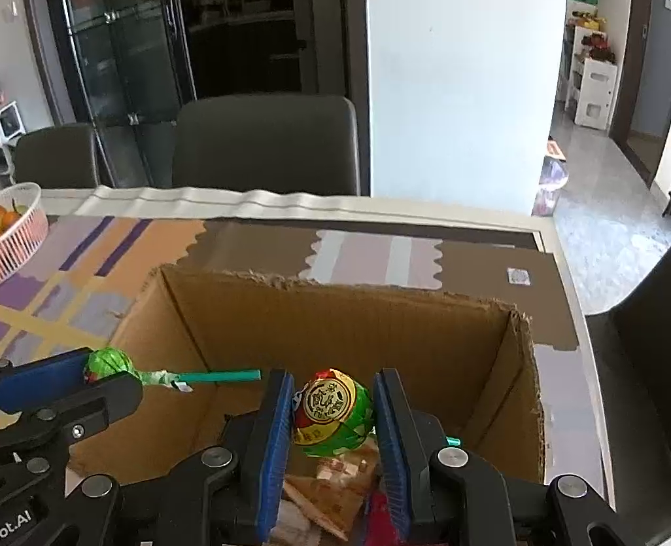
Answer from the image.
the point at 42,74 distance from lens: 138 cm
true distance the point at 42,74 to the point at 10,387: 206 cm
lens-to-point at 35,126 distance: 160 cm
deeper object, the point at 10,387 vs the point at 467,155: The point at 467,155
